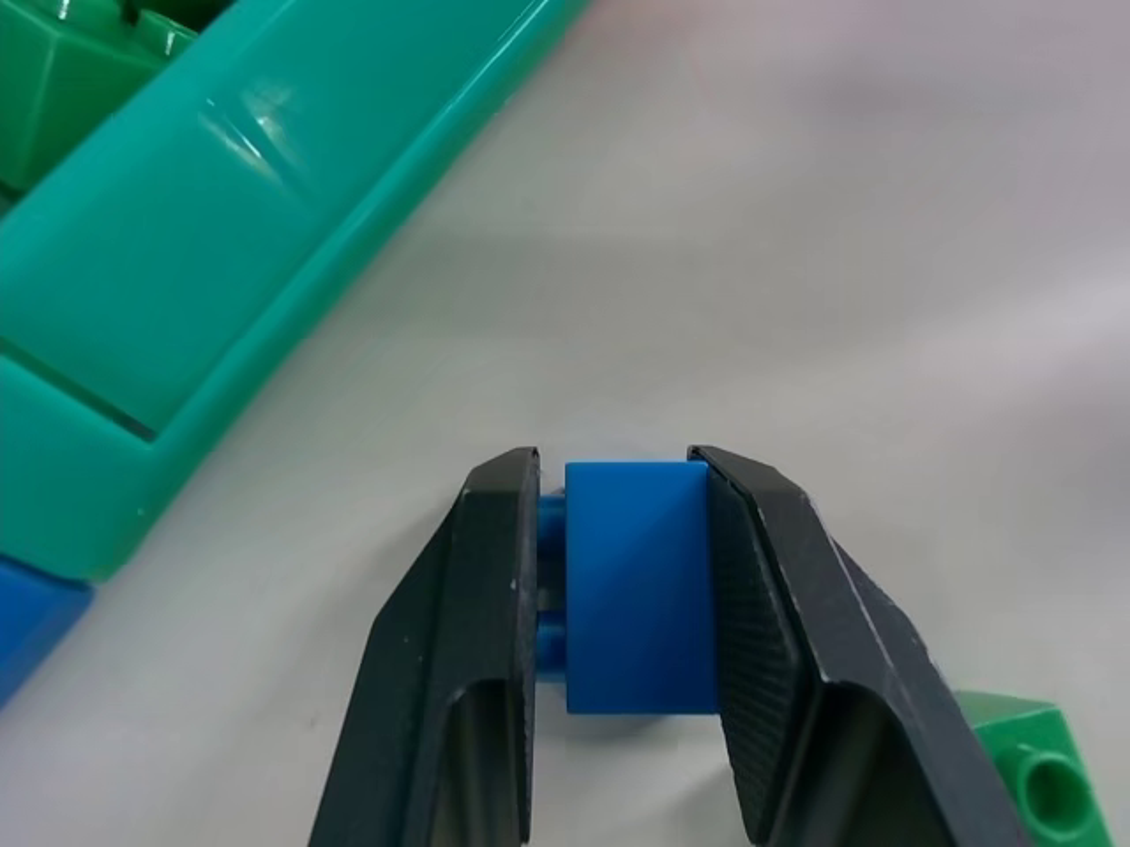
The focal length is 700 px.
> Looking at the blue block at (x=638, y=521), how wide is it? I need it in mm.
about 17 mm
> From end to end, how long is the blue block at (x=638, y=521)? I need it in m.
about 0.030 m
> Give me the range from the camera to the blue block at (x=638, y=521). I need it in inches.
about 3.4 in
